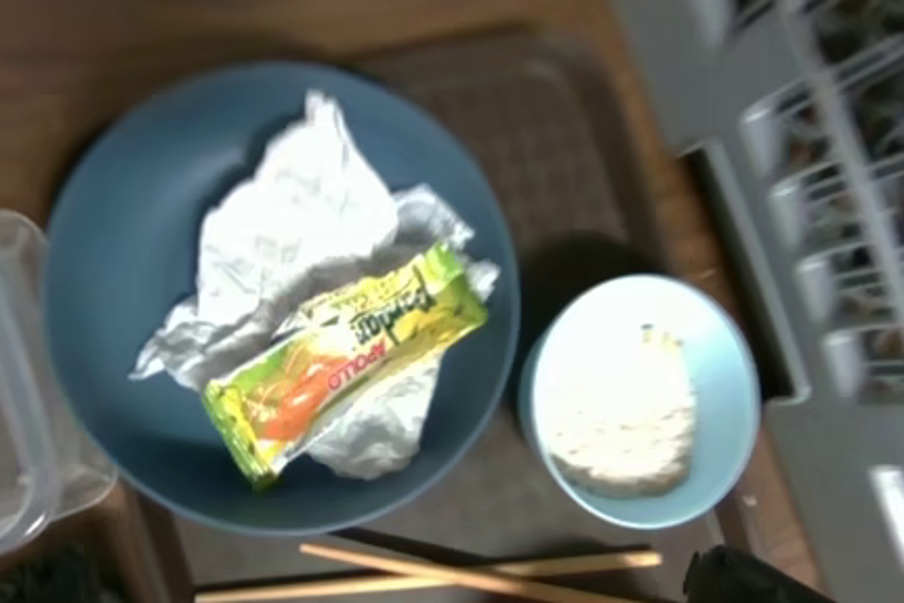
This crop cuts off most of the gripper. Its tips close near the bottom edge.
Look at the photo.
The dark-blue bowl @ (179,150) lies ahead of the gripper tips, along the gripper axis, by 24.3 centimeters.
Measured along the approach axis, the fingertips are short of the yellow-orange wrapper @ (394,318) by 22.3 centimeters.
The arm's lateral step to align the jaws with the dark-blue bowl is 9.5 centimeters left.
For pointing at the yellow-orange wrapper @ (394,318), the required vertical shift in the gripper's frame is down.
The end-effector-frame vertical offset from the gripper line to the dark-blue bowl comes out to 1.4 centimeters up.
